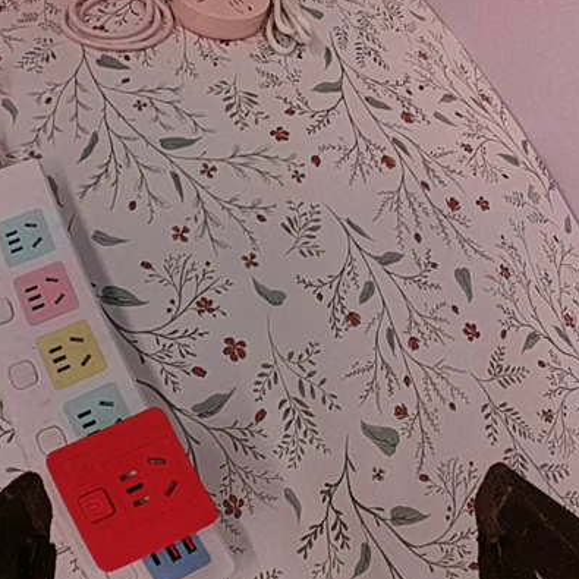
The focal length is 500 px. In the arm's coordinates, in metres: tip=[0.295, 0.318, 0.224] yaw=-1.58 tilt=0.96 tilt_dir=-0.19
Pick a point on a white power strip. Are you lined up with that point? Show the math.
White power strip: at (35, 293)
Going straight down, the gripper lands at: (192, 501)
Error right in the picture ~ -0.093 m
Error up in the picture ~ 0.116 m
Picture right, in the arm's axes = (cos(yaw), sin(yaw)) = (cos(-1.58), sin(-1.58)) = (-0.009, -1.000)
Picture up, in the arm's axes = (-sin(yaw), cos(yaw)) = (1.000, -0.009)
Move = error right * picture right + error up * picture up = -0.093 * (-0.009, -1.000) + 0.116 * (1.000, -0.009) = (0.117, 0.092) m
Goal = tip + move = (0.295, 0.318) + (0.117, 0.092) = (0.412, 0.410) m
Length of the move = sqrt(0.117**2 + 0.092**2) = 0.149 m
Lined up (within 0.02 m)? 0.149 >= 0.02, so no
